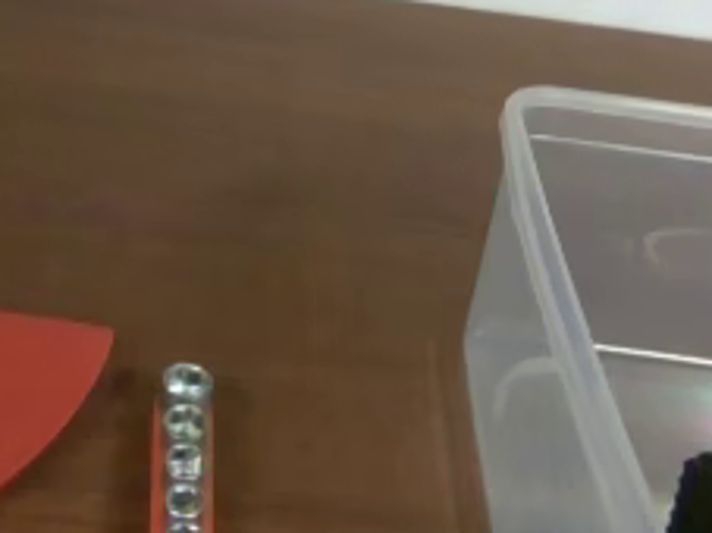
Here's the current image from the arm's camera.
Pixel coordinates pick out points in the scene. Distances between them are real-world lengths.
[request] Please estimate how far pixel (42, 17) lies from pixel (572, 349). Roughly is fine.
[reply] ~0.39 m
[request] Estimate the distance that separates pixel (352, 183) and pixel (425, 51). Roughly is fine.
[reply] ~0.15 m
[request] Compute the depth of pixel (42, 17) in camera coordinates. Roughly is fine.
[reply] ~0.52 m
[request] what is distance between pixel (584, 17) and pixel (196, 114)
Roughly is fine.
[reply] ~0.28 m
